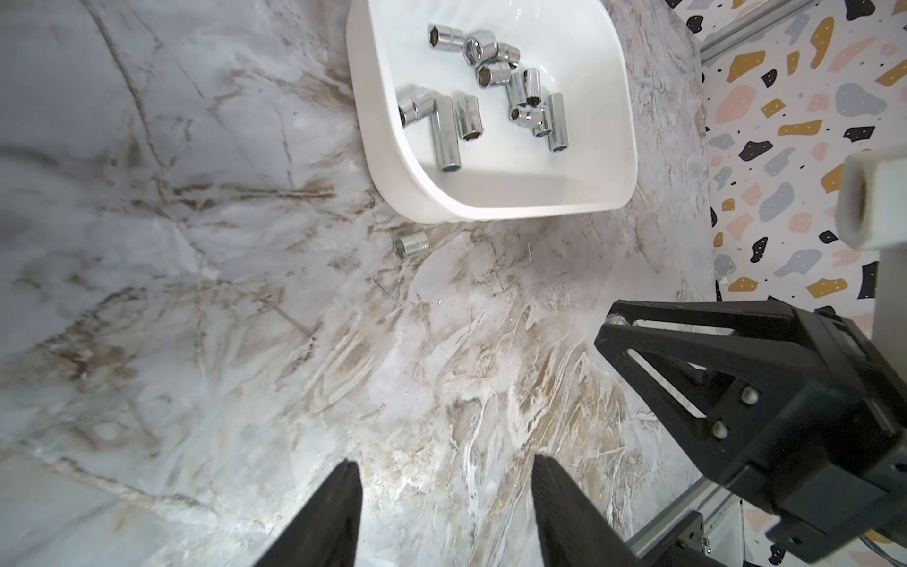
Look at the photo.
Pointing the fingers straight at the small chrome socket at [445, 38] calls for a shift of 0.2cm to the left and 14.0cm up.
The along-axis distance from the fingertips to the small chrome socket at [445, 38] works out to 22.9cm.
